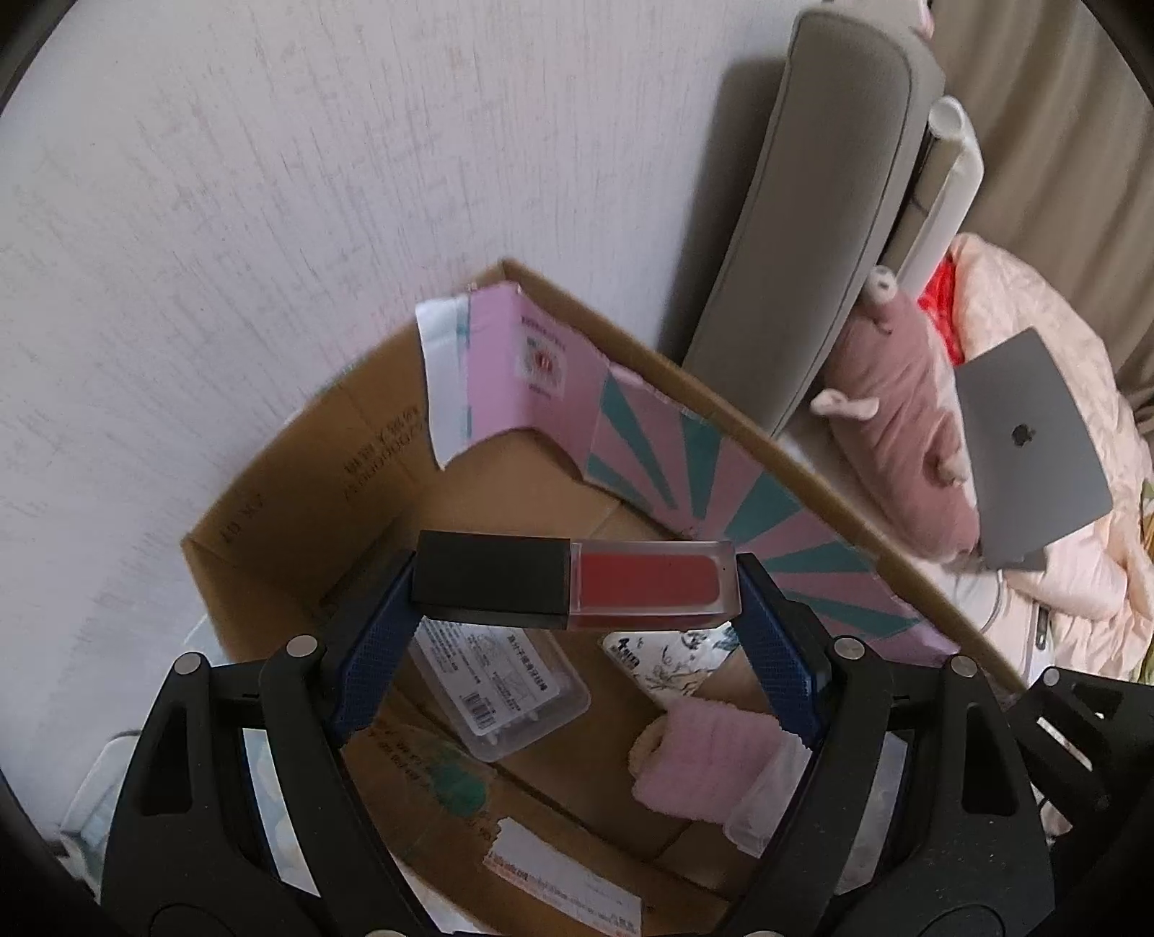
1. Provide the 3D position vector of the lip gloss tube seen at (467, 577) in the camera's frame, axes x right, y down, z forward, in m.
(-0.026, 0.029, 0.100)
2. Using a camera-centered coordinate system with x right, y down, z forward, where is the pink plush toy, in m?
(0.345, -0.014, 0.386)
